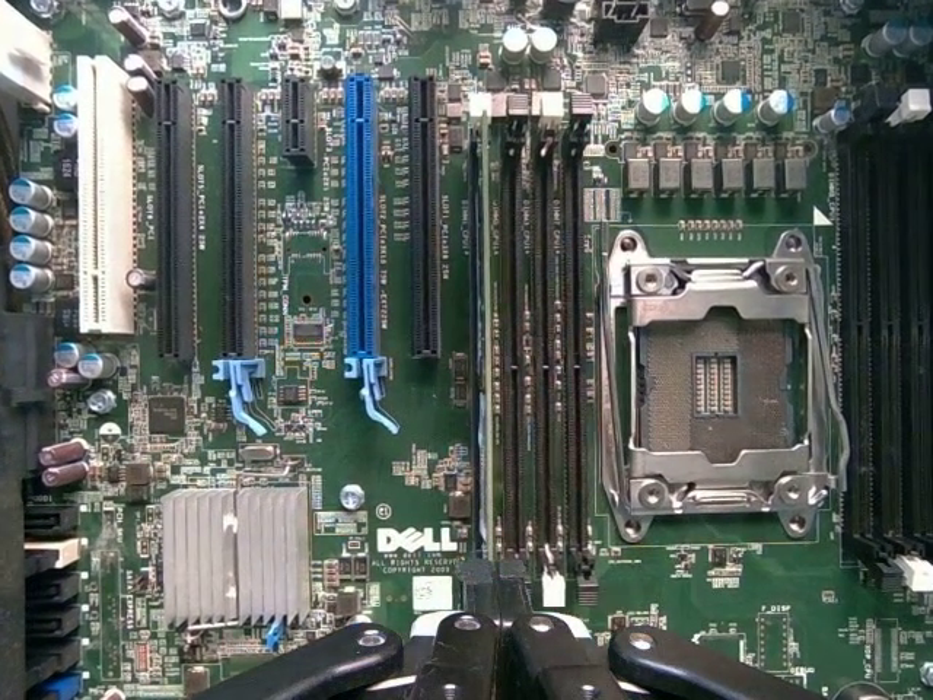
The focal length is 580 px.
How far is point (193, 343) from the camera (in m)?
0.190
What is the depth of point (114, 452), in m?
0.192
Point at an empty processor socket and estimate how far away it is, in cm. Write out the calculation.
Pixel: (723, 382)
Opposite edges: (716, 259), (723, 513)
Span in pixels = sqrt((723 - 716)^2 + (513 - 259)^2) = 254 px
Physical span ≈ 8.4 cm
Distance from the camera = focal length * physical span / span in pixels = 580 * 8.4 / 254 = 19.2 cm
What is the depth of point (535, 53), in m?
0.188
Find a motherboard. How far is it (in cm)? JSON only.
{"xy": [424, 481], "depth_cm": 19.3}
